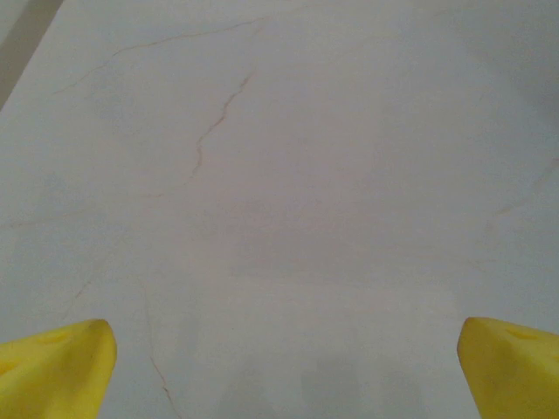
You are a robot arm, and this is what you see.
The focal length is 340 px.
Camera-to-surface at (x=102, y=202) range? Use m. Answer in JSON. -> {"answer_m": 0.225}
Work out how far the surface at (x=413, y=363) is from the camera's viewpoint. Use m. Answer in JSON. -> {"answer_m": 0.161}
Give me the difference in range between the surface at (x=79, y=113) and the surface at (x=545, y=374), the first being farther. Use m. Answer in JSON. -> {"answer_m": 0.202}
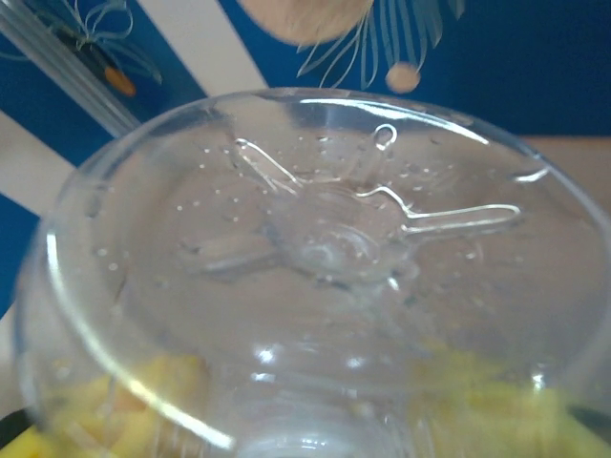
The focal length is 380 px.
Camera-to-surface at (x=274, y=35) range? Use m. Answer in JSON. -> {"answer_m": 0.428}
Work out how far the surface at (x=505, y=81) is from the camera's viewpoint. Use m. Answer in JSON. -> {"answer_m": 0.357}
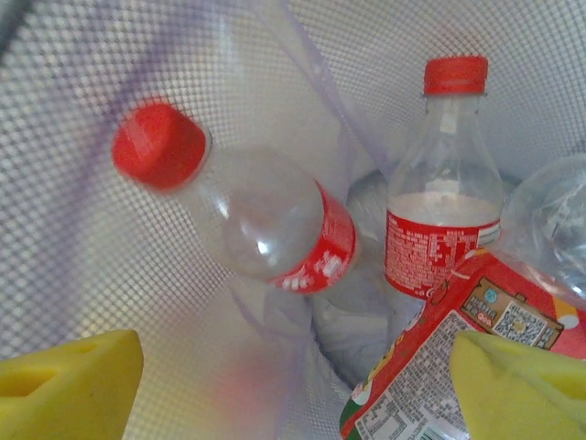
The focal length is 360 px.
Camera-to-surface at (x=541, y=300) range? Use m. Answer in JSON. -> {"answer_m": 0.142}
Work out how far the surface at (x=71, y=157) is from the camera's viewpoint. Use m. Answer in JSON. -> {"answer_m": 0.117}
